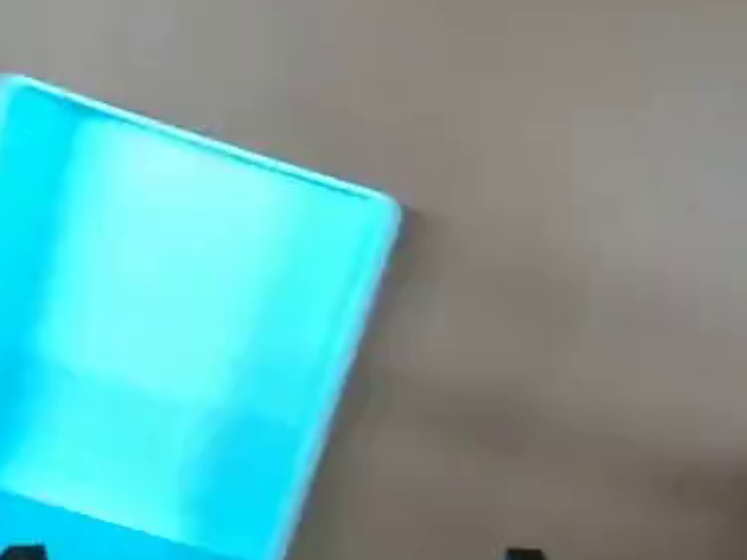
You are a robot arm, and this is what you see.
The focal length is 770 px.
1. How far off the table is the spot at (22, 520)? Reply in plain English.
Its height is 2.9 centimeters.
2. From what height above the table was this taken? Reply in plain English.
It's 55.6 centimeters up.
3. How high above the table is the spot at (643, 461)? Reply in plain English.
Its height is 0.0 centimeters.
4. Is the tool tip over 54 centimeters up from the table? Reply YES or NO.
NO
